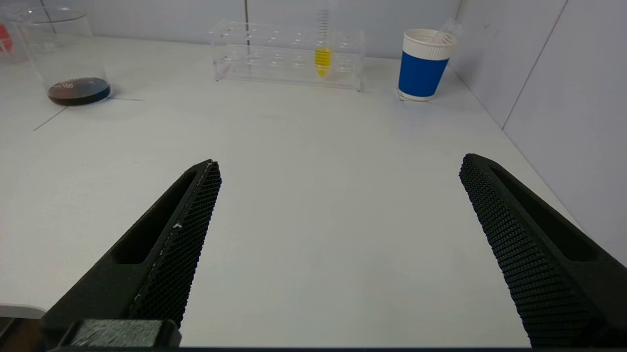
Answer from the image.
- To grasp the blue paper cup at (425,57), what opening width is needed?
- 6.3 centimeters
